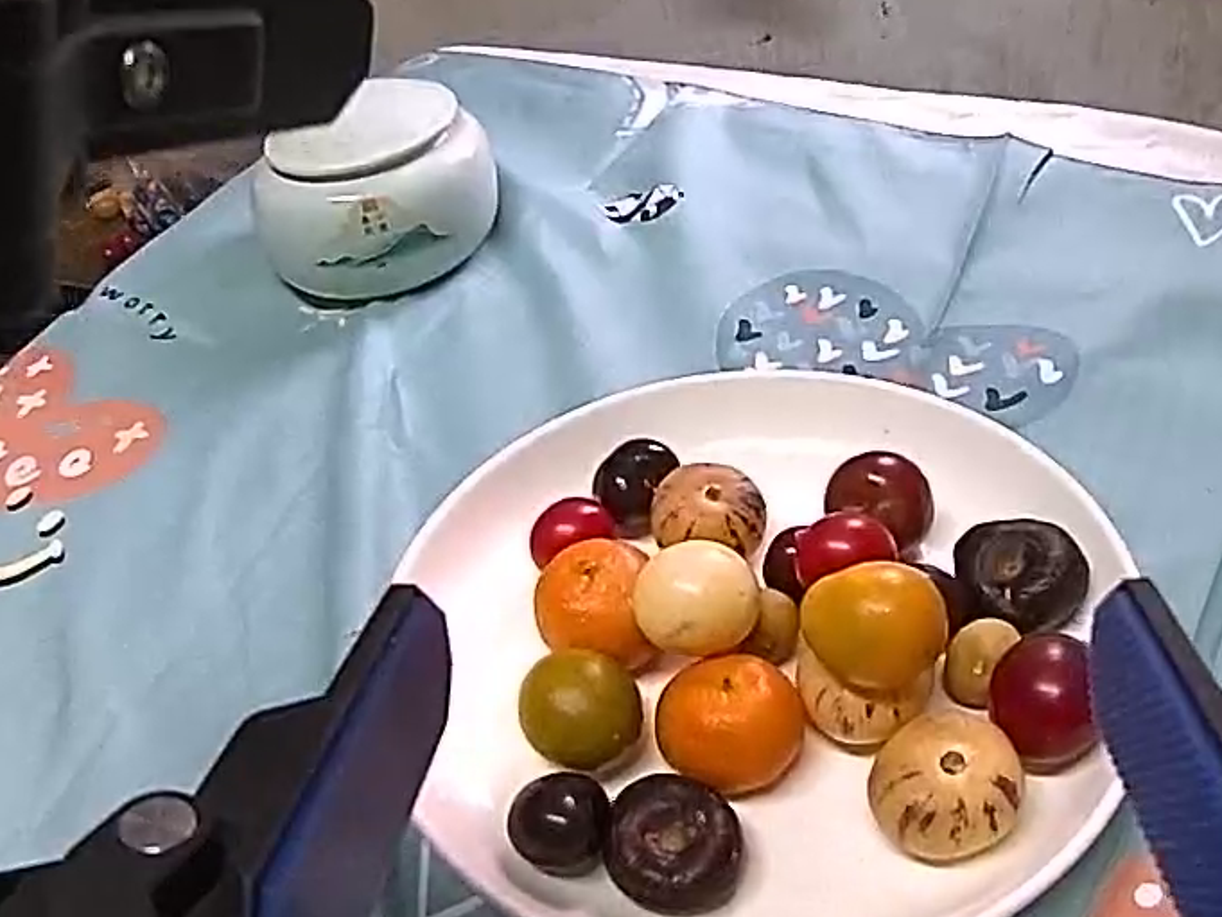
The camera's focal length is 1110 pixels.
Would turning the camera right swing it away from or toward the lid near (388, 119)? Away from
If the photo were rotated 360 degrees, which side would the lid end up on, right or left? Left
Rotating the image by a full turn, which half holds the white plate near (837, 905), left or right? Right
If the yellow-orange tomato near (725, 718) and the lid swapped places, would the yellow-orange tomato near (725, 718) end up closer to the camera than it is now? No
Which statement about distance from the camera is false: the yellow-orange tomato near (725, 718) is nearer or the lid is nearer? The lid is nearer
